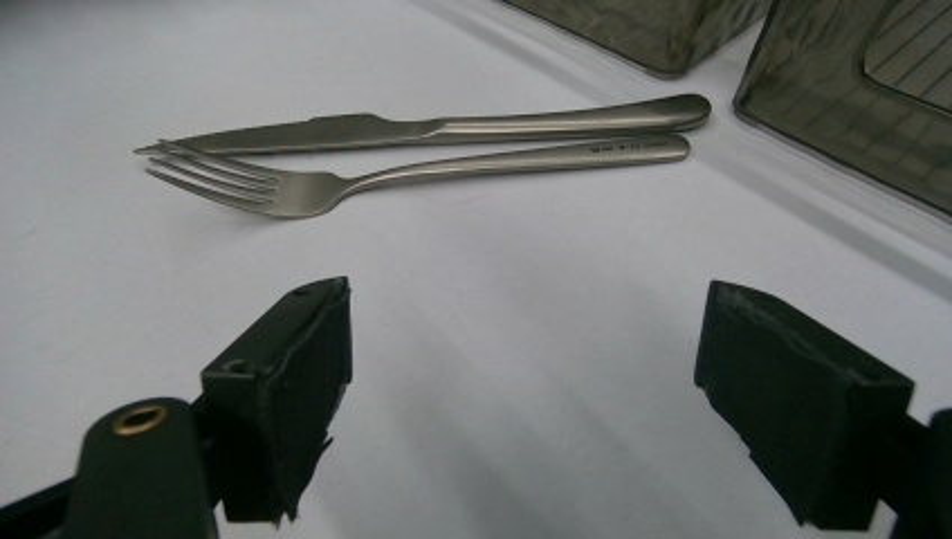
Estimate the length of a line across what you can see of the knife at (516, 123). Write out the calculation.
Real size ≈ 21.6 cm
Opposite edges: (180, 143), (709, 112)
Apparent size = sqrt((709 - 180)^2 + (143 - 112)^2) = 530 px
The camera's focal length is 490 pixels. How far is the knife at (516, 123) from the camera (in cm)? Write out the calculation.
Distance from the camera = focal length * real size / apparent size = 490 * 21.6 / 530 = 20.0 cm
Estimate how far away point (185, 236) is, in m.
0.18
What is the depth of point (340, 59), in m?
0.24
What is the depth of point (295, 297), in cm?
8.4
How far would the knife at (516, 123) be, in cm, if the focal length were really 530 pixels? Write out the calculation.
Distance from the camera = focal length * real size / apparent size = 530 * 21.6 / 530 = 21.6 cm
